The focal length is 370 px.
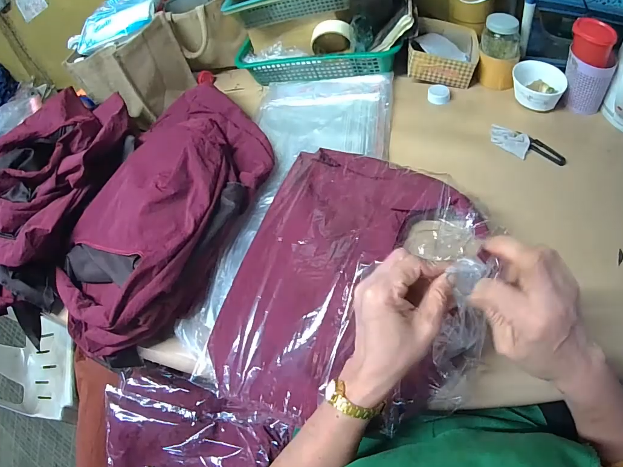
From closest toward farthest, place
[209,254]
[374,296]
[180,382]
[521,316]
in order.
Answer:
[521,316] < [374,296] < [209,254] < [180,382]

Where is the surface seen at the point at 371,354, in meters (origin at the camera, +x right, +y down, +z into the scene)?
(0.046, 0.099, 0.290)

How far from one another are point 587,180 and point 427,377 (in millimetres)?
399

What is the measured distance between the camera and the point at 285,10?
1.910ft

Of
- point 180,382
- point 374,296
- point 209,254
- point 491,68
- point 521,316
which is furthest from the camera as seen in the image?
point 180,382

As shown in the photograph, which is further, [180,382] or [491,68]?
[180,382]

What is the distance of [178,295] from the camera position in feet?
1.572

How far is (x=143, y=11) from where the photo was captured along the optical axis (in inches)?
25.08

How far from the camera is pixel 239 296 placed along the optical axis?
478 mm

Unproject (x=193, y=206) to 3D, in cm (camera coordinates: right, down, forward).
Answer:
(-17.0, -3.6, 51.0)

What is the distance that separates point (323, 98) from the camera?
650 millimetres

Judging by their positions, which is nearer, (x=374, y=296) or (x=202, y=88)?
(x=374, y=296)

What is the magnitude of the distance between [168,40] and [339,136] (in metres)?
0.441

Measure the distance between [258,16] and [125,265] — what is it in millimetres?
487

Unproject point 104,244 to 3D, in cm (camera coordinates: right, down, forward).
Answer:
(-33.6, 2.2, 52.9)

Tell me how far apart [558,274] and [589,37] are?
0.462 metres

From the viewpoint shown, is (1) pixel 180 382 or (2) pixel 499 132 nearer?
(2) pixel 499 132

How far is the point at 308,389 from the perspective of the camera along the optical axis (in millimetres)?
396

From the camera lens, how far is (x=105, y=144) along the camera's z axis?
59.4 centimetres

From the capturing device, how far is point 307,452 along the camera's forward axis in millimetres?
308

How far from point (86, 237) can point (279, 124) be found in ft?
1.302

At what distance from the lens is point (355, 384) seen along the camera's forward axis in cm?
30.1

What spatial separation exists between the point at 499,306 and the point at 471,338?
92 mm
